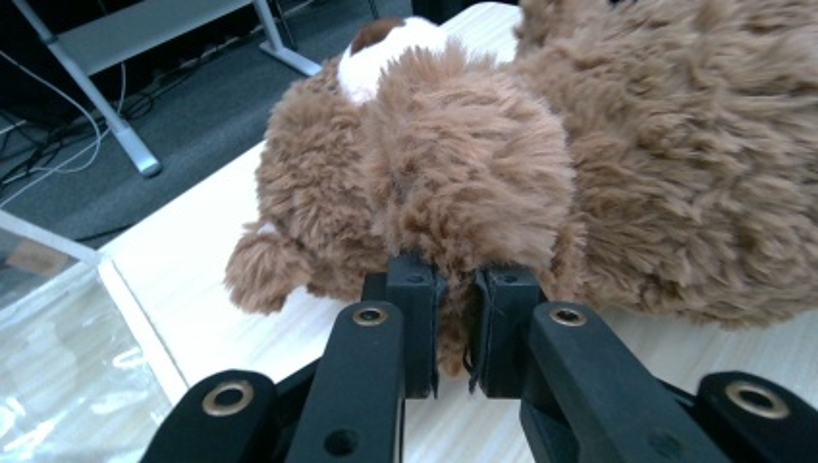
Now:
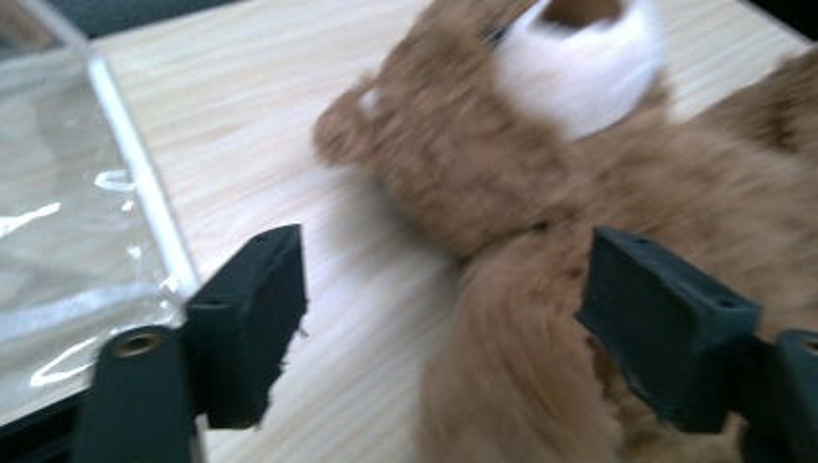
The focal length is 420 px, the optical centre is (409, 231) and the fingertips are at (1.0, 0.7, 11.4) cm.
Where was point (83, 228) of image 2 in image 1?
[110, 409]
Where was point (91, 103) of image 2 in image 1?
[104, 299]
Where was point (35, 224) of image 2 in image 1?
[69, 419]
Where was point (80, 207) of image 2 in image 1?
[103, 392]
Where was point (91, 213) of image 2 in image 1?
[113, 393]
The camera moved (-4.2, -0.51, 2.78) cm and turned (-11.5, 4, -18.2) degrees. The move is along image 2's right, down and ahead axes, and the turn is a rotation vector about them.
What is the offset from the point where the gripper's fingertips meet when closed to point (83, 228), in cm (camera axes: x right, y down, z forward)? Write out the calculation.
In image 1: (110, 409)
Lens distortion: small
With the camera's turn undone = (110, 409) rotated by (11.5, -4, 18.2) degrees = (48, 219)
Parallax in x = 48 - 83 = -35 px
Pixels from centre = 48 - 409 = -361 px
Depth = (focal length * move right - pixels from centre * move ahead) / parallax = (420 * (-4.2) - (-361) * 2.78) / (-35) = (-1764 - (-1003.58)) / (-35) = -760.42 / (-35) = 21.7 cm
Right of the camera ≈ -17.0 cm
Down from the camera ≈ -0.2 cm
From the fingertips = (right, down, depth) - fingertips = (-17.0, -0.2, 21.7) - (1.0, 0.7, 11.4) = (-18.0, -0.9, 10.3) cm
Would the fingertips close on that exact spot? no
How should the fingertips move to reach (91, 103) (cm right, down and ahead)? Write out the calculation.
In image 1: (104, 299)
Lens distortion: small
With the camera's turn undone = (104, 299) rotated by (11.5, -4, 18.2) degrees = (60, 107)
Parallax in x = 60 - 91 = -31 px
Pixels from centre = 60 - 409 = -349 px
Depth = (focal length * move right - pixels from centre * move ahead) / parallax = (420 * (-4.2) - (-349) * 2.78) / (-31) = (-1764 - (-970.22)) / (-31) = -793.78 / (-31) = 25.6 cm
Right of the camera ≈ -19.6 cm
Down from the camera ≈ -7.9 cm
From the fingertips = (right, down, depth) - fingertips = (-19.6, -7.9, 25.6) - (1.0, 0.7, 11.4) = (-20.6, -8.6, 14.2) cm
Would the fingertips close on that exact spot? no
